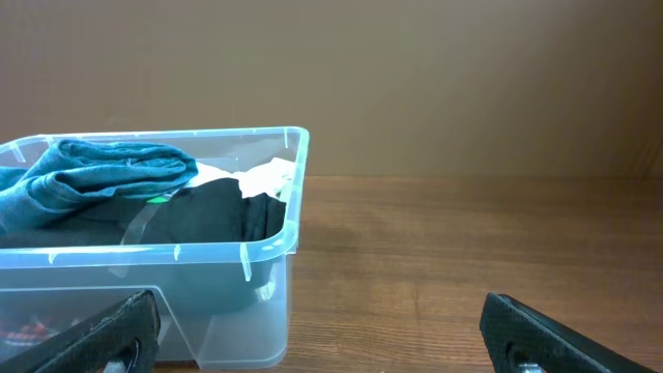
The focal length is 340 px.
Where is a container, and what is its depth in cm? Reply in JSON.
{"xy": [218, 284], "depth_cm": 22.8}
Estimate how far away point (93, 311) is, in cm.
24.4
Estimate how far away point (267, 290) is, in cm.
23.8
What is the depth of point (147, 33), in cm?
54.0
